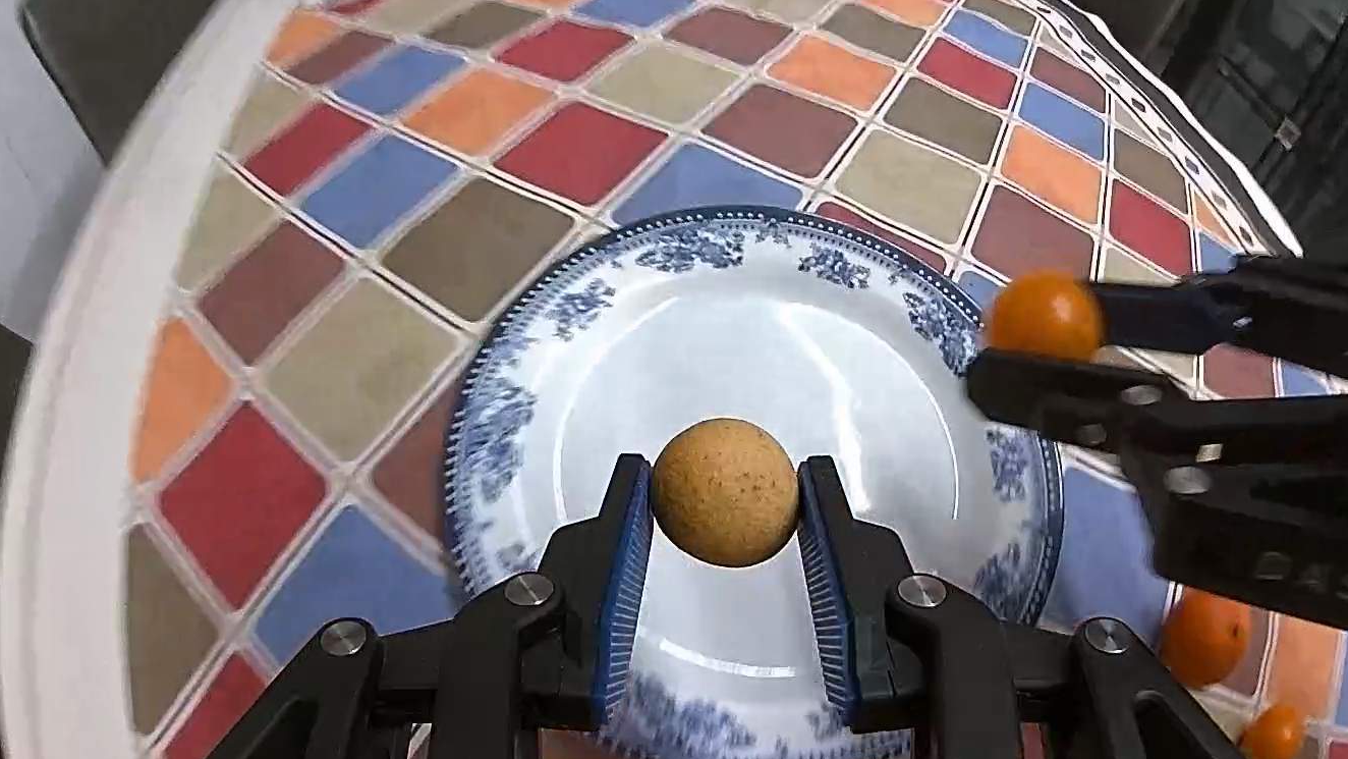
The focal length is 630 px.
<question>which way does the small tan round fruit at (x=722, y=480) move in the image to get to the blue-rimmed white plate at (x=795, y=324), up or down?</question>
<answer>up</answer>
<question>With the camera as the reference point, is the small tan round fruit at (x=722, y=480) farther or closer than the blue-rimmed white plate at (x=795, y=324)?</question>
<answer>closer</answer>
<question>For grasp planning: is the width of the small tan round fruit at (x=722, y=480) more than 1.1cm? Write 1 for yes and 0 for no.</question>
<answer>1</answer>
